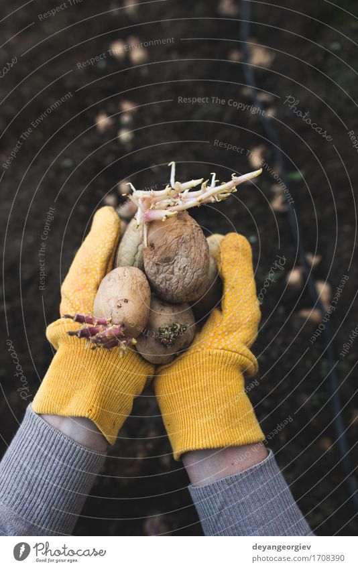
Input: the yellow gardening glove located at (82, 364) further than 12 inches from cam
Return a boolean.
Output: true
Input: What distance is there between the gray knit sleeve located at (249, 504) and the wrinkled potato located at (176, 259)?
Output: about 8.9 inches
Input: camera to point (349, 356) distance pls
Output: about 34.8 inches
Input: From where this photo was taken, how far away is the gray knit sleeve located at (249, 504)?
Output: about 24.6 inches
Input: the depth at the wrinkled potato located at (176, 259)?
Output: about 24.6 inches
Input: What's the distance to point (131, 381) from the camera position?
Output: about 25.9 inches
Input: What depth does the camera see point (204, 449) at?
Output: about 25.0 inches
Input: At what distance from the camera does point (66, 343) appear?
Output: about 26.1 inches
